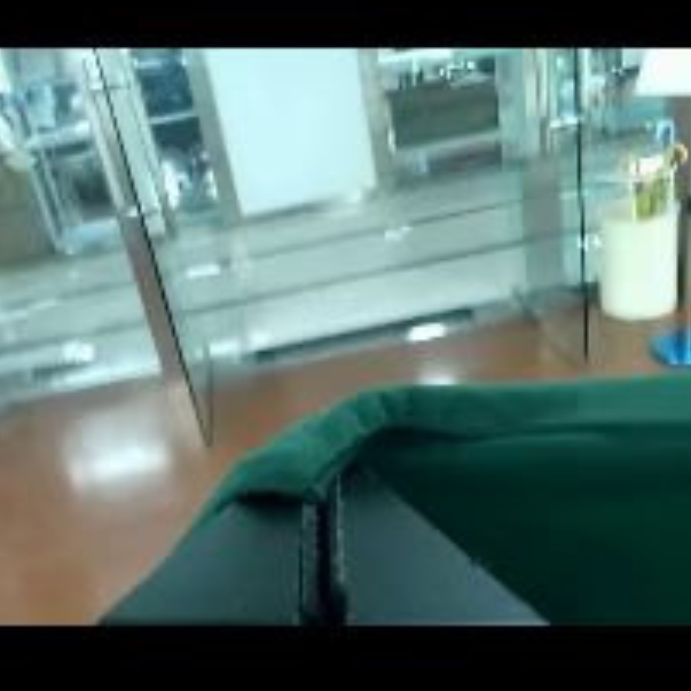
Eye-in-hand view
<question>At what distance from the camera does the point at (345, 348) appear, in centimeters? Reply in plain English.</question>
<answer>The distance from the camera to the point at (345, 348) is 154.2 centimeters.</answer>
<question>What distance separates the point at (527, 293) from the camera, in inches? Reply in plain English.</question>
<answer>From where the picture was taken, the point at (527, 293) is about 60.8 inches away.</answer>
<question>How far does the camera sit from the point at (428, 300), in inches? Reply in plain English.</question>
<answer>The point at (428, 300) is at a depth of 60.2 inches.</answer>
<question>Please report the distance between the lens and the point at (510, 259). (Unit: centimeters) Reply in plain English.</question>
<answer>Relative to the camera, the point at (510, 259) sits at a depth of 150.9 centimeters.</answer>
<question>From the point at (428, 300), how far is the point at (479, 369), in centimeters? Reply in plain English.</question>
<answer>The straight-line distance between the point at (428, 300) and the point at (479, 369) is 19.2 centimeters.</answer>
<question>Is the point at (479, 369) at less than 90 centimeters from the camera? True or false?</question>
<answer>false</answer>
